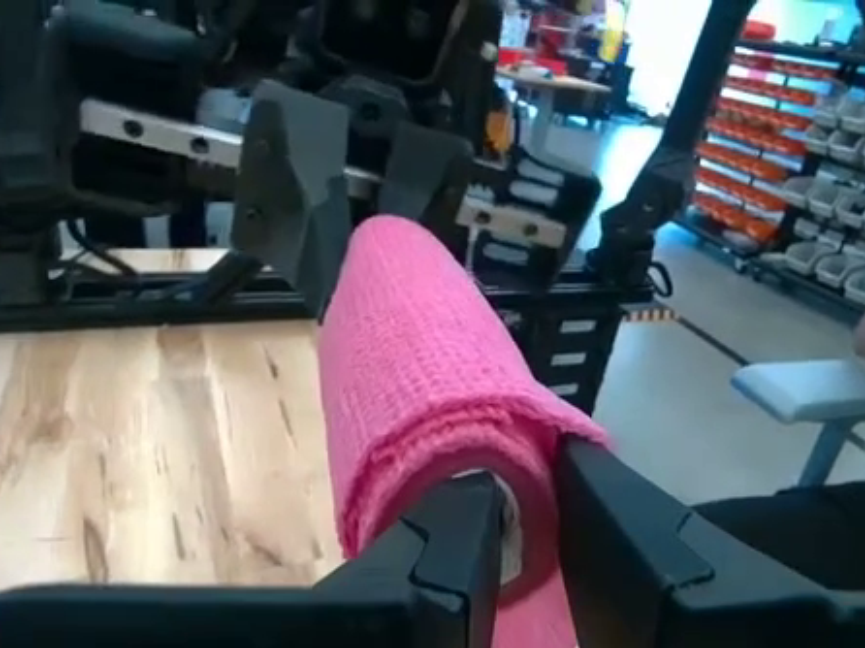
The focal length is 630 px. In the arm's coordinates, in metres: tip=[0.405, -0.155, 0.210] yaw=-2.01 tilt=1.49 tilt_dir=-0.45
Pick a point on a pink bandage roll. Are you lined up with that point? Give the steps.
Pink bandage roll: at (439, 406)
Spot straight below the gripper: (530, 464)
Error right in the picture ≈ -0.017 m
Error up in the picture ≈ -0.009 m, ignoring height (the point only appears above the landing spot because of the viewpoint)
Picture right, in the arm's axes = (cos(yaw), sin(yaw)) = (cos(-2.01), sin(-2.01)) = (-0.425, -0.905)
Picture up, in the arm's axes = (-sin(yaw), cos(yaw)) = (0.905, -0.425)
Move = error right × picture right + error up × picture up = -0.017 × (-0.425, -0.905) + (-0.009) × (0.905, -0.425) = (-0.001, 0.019) m
Goal = tip + move = (0.405, -0.155) + (-0.001, 0.019) = (0.404, -0.136) m
Length of the move = √((-0.001)² + 0.019²) = 0.019 m
Lined up (within 0.02 m)? 0.019 < 0.02, so yes
